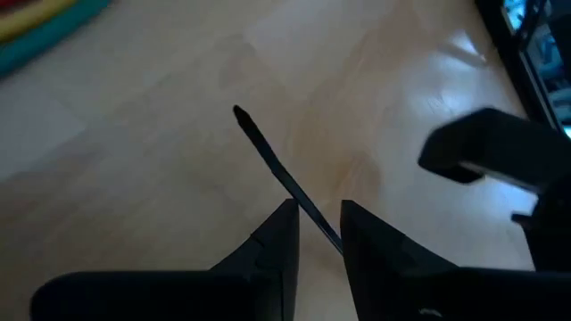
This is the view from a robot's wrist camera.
Of the spot at (377, 300) and the spot at (311, 214), the one nearer the lens is the spot at (377, 300).
The distance between the lens and the spot at (436, 75) is 262 mm.
The spot at (377, 300) lies at a distance from the spot at (479, 93) of about 349 mm.
Measured from the camera, the spot at (499, 119) is 125 mm away.
Seen from the camera, the spot at (302, 13) lies at a depth of 158 mm.
